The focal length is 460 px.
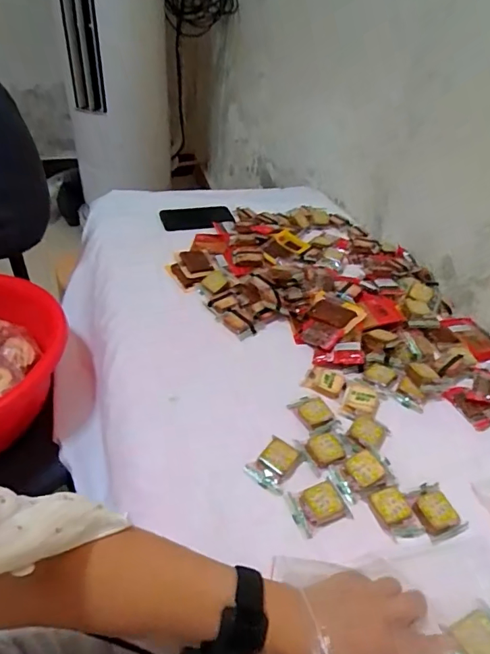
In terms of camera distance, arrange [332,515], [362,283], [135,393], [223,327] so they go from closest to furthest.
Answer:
[332,515]
[135,393]
[223,327]
[362,283]

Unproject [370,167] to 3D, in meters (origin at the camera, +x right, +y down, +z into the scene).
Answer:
(0.279, -0.355, 1.030)

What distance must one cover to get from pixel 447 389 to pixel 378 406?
0.12 metres

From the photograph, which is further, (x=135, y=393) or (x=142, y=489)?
(x=135, y=393)

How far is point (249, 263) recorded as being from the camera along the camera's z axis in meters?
0.85

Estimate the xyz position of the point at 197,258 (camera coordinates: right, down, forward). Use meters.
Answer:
(-0.089, -0.129, 0.864)

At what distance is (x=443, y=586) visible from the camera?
45.6 cm

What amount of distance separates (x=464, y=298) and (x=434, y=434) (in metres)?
0.33

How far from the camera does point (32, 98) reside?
2.26m

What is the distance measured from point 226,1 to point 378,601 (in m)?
1.73

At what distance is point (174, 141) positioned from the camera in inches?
95.07

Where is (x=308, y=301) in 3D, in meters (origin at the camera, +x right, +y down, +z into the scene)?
(0.104, -0.042, 0.758)

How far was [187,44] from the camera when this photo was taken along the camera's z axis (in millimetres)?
1770

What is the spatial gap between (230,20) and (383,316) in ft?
4.62

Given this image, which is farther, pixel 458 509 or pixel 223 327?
pixel 223 327

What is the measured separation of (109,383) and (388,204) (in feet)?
2.27

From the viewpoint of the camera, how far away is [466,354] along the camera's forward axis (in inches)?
27.34

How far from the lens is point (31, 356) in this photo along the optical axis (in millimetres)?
709

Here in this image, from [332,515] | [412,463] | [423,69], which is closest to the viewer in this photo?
[332,515]

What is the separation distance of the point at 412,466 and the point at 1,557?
17.73 inches

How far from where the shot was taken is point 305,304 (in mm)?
755

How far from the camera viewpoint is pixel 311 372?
0.67m

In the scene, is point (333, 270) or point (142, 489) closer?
point (142, 489)
